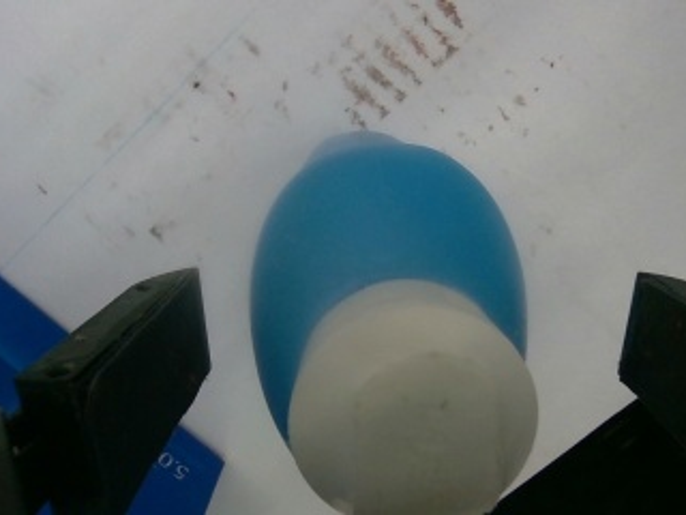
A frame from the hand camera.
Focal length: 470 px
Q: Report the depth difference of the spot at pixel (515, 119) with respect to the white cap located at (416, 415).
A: Roughly 178 millimetres.
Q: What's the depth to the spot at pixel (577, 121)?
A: 228 millimetres from the camera.
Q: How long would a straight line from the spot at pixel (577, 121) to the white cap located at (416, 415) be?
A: About 227 millimetres, straight-line.
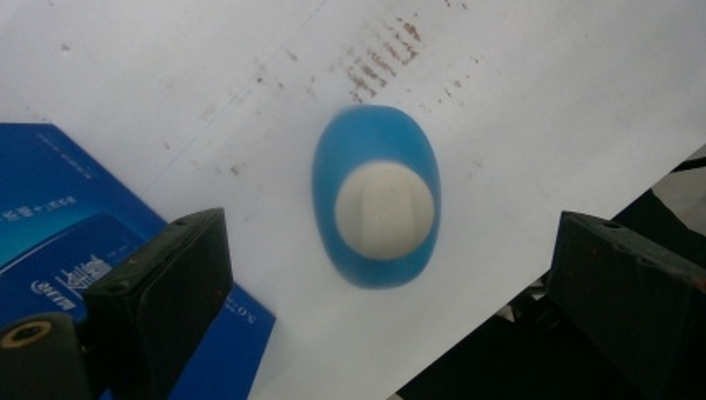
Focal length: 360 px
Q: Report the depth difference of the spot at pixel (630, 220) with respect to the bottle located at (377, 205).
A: Roughly 286 millimetres.
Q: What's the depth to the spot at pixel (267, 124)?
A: 289 millimetres from the camera.
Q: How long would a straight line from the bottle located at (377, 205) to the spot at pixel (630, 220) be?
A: About 413 millimetres, straight-line.
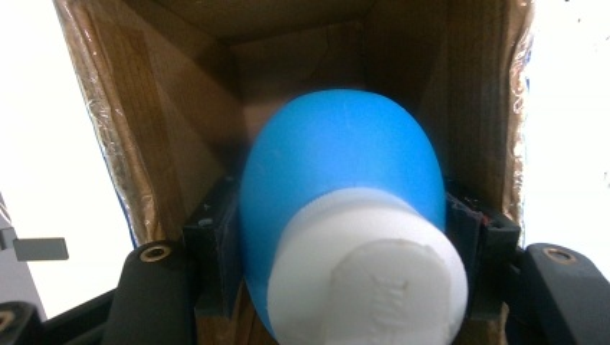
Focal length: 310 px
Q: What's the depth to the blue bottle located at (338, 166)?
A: 73 millimetres from the camera.
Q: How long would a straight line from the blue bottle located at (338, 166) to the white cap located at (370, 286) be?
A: About 29 millimetres, straight-line.
